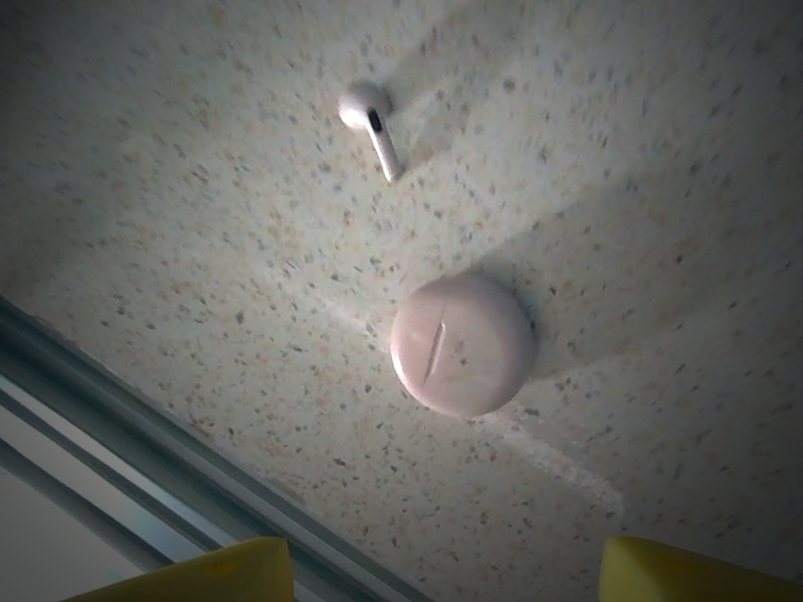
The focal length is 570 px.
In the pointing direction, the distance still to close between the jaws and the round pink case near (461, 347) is 3.9 inches.
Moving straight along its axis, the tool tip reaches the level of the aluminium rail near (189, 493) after 5.9 inches.
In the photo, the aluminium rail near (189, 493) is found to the left of the gripper.
